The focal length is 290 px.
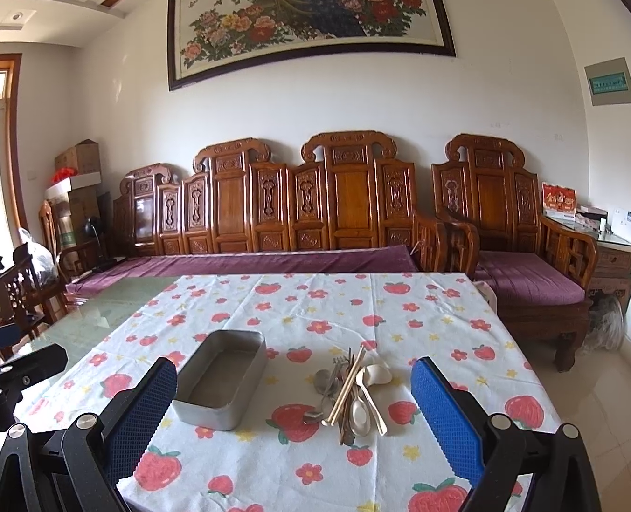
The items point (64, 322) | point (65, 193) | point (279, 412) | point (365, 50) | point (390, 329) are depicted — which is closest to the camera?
point (279, 412)

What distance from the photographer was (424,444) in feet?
1.04

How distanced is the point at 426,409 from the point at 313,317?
23.25 inches

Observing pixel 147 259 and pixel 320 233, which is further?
pixel 147 259

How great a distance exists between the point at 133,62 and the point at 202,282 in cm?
196.8

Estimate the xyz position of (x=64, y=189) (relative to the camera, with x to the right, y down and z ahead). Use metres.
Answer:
(-1.778, -0.539, 1.433)

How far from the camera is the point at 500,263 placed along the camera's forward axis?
1.16 metres

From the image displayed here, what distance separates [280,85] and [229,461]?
1741 mm

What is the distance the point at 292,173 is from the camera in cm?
156.8

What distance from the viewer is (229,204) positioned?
1.64 m

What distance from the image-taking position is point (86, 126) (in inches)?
66.84

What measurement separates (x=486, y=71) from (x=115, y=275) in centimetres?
254.1

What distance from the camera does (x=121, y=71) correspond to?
1.52 metres

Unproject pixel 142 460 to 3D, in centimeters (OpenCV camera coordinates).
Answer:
(-25.2, 29.7, 28.2)

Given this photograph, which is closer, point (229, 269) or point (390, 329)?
point (390, 329)

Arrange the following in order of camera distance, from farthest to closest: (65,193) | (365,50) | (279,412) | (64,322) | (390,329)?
(65,193)
(365,50)
(64,322)
(390,329)
(279,412)

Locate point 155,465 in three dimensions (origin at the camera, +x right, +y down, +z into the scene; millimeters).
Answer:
(-225, 297, 280)

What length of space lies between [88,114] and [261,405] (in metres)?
2.68

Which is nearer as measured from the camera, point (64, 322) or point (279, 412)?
point (279, 412)

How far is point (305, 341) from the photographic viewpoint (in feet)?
1.93

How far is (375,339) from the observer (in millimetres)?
575

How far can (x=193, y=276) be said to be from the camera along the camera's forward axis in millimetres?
997

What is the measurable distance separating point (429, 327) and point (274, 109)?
1462 millimetres
